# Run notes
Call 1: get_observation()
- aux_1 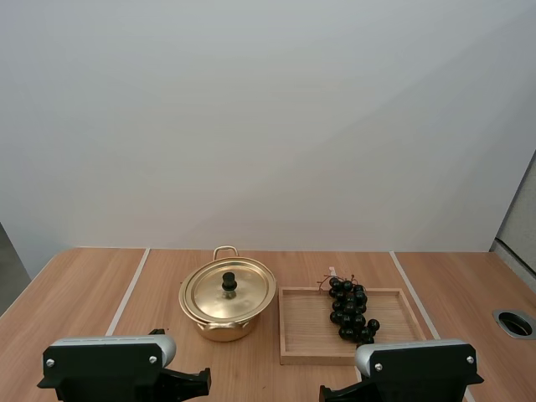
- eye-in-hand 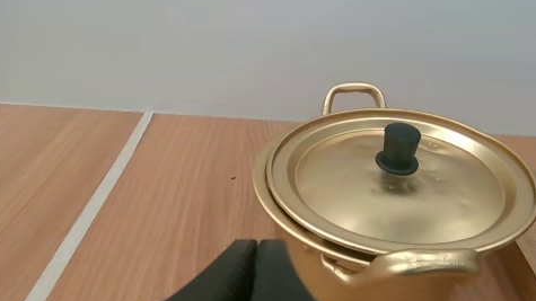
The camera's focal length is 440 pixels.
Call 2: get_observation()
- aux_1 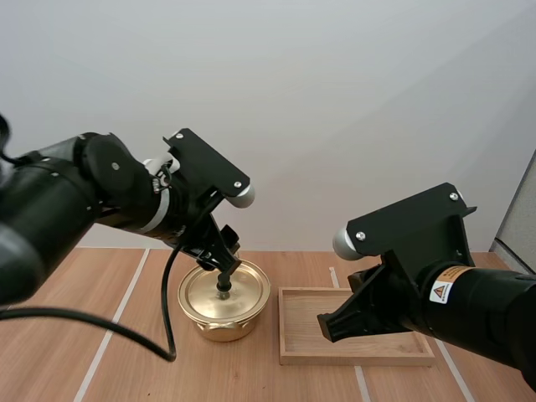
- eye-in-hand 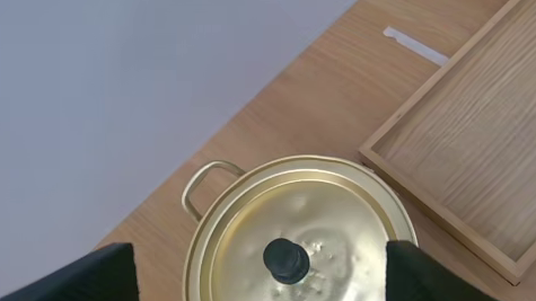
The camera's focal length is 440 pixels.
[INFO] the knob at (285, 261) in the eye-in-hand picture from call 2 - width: 1.3 inches
